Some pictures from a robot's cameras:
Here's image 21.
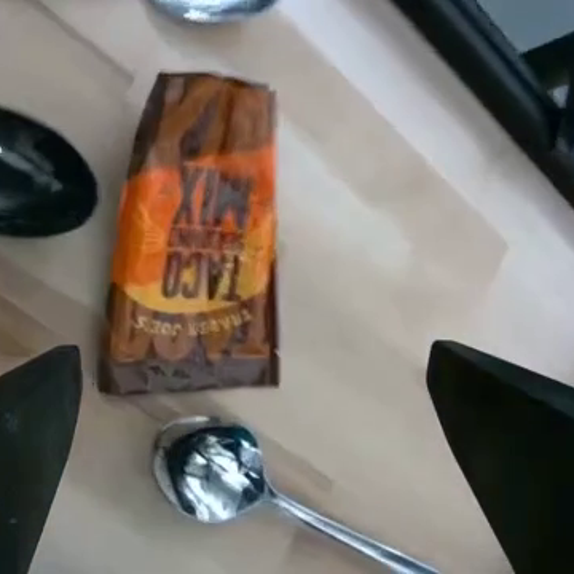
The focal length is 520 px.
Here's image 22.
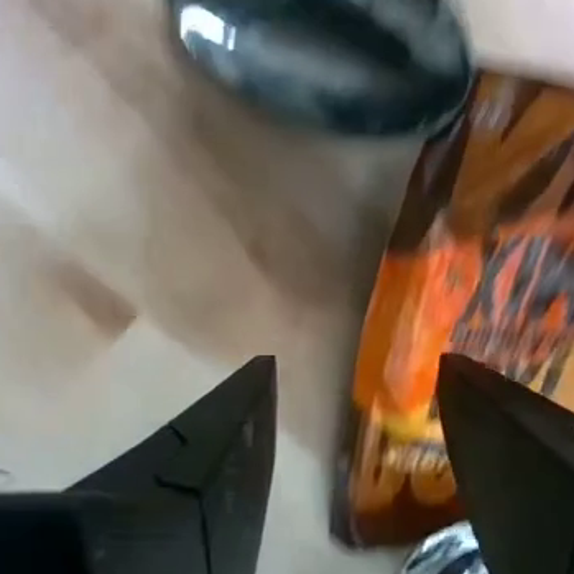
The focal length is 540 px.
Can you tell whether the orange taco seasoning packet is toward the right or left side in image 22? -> right
